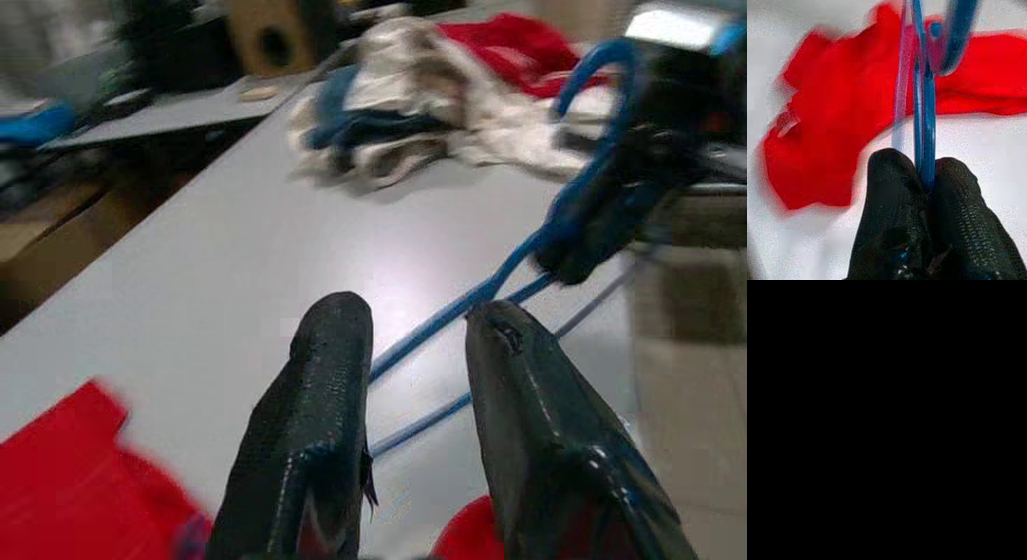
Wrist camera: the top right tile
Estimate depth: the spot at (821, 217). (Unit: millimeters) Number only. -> 238
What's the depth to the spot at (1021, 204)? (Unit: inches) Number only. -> 11.2
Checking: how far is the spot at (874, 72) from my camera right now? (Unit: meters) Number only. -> 0.315
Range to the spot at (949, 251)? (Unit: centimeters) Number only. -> 6.1
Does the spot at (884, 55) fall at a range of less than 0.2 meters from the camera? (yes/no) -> no
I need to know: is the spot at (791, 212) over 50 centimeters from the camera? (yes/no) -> no
